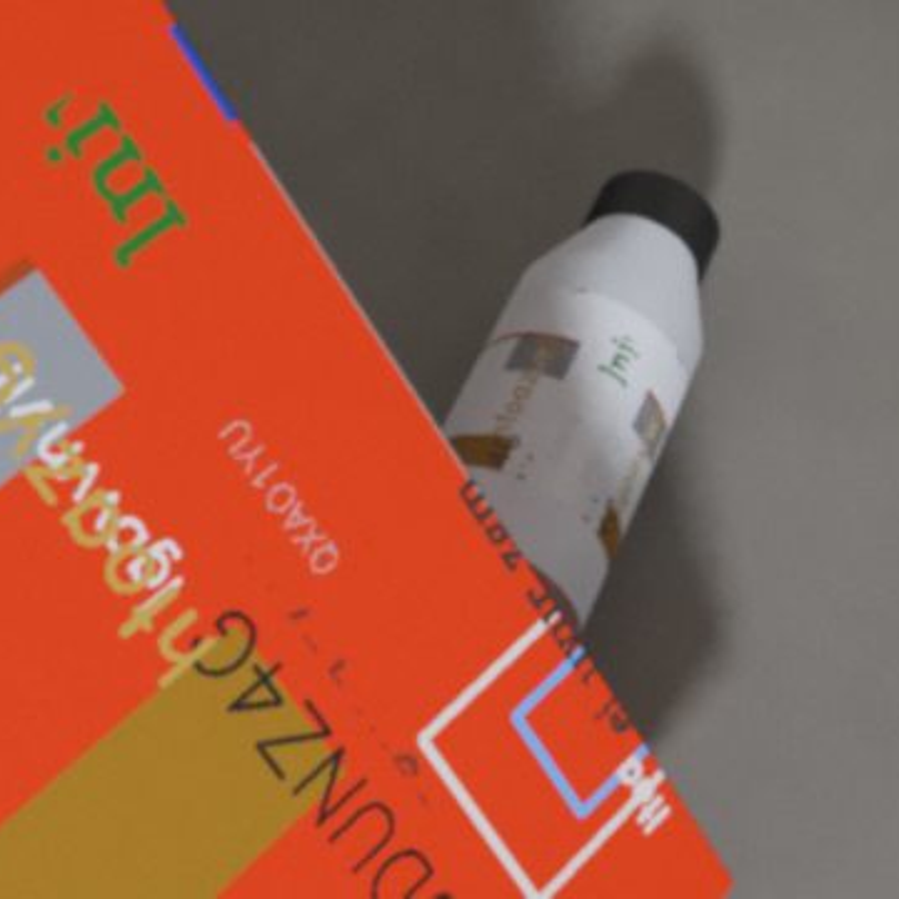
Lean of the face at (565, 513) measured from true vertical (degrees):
51°
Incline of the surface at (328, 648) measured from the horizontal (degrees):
49°
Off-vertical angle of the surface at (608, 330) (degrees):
73°
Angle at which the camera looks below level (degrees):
55°
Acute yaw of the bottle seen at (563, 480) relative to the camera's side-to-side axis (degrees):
67°
